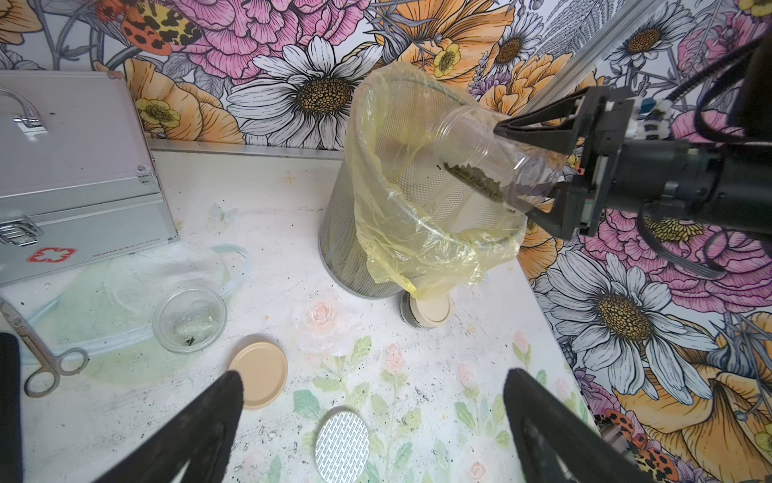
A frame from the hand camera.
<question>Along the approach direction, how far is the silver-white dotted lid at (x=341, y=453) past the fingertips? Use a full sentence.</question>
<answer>The remaining forward travel before the fingers are even with the silver-white dotted lid at (x=341, y=453) is 14.9 cm.</answer>
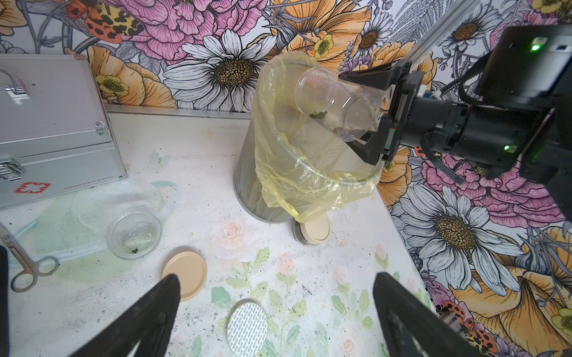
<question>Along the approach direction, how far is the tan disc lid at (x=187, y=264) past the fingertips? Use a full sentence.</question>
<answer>The remaining forward travel before the fingers are even with the tan disc lid at (x=187, y=264) is 21.3 cm.</answer>
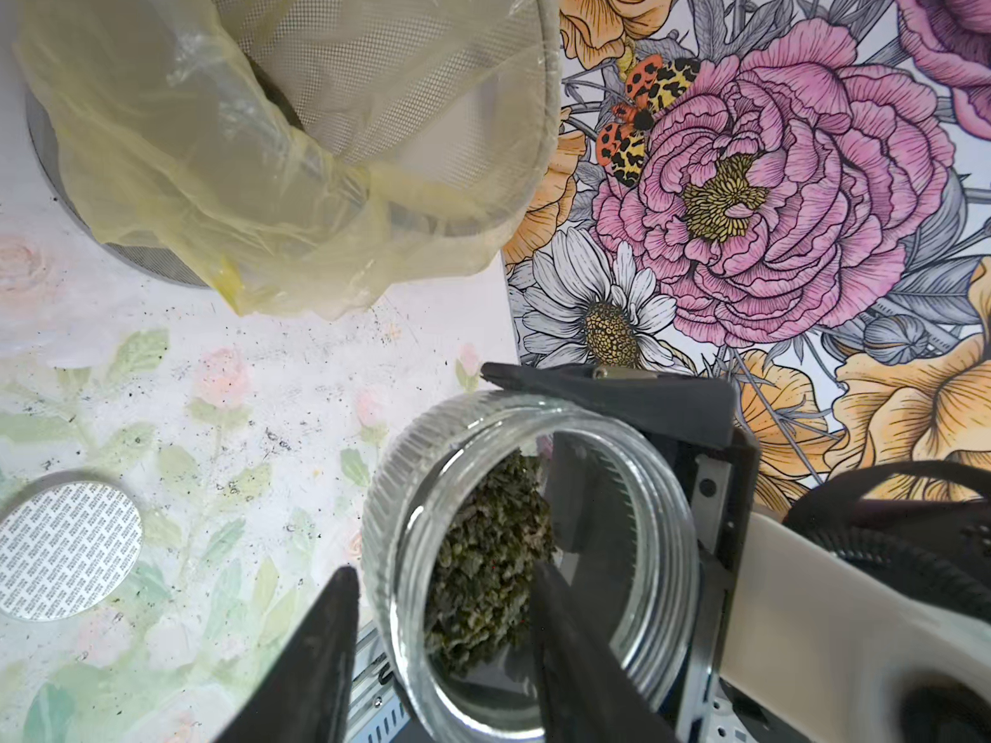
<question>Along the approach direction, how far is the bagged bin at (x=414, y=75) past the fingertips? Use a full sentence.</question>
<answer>The remaining forward travel before the fingers are even with the bagged bin at (x=414, y=75) is 31.7 cm.</answer>
